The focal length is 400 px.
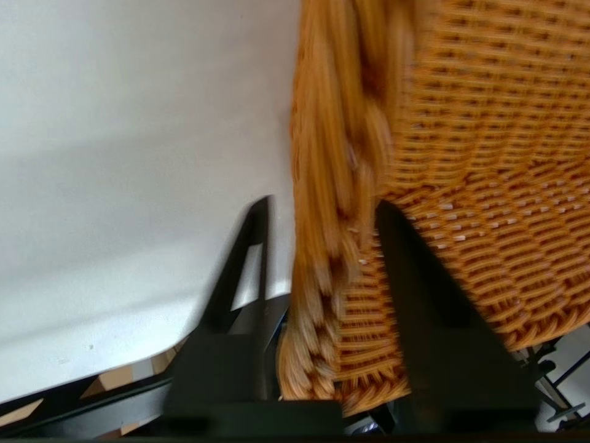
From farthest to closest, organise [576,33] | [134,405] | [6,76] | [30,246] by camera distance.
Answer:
[134,405]
[576,33]
[30,246]
[6,76]

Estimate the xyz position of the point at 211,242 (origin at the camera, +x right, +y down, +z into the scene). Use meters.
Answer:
(-0.039, 0.010, 0.189)

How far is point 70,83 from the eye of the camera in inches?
4.87

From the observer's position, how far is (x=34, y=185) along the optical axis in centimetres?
14.1

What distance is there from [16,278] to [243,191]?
100 mm

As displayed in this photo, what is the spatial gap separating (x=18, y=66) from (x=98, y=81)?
0.069 feet

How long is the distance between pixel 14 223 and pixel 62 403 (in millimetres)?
180

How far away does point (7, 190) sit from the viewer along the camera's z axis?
0.454ft

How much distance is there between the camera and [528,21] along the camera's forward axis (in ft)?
0.545

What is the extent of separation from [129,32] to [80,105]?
0.029 metres

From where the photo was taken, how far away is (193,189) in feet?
0.542

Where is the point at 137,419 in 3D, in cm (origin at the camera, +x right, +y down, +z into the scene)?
(-11.5, 14.5, 28.7)

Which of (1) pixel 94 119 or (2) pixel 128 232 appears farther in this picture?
(2) pixel 128 232

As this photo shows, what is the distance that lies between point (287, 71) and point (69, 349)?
17.4cm

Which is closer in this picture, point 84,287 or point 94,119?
point 94,119

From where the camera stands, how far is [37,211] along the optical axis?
14.7 cm

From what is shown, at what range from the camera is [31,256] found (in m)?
0.159

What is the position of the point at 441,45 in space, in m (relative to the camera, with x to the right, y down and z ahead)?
(0.059, -0.070, 0.158)

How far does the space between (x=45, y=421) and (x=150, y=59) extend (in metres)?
0.260

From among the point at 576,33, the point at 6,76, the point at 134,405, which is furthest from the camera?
the point at 134,405

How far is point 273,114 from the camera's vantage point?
15.6 cm

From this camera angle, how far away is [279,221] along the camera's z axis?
0.194 m

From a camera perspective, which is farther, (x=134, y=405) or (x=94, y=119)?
(x=134, y=405)
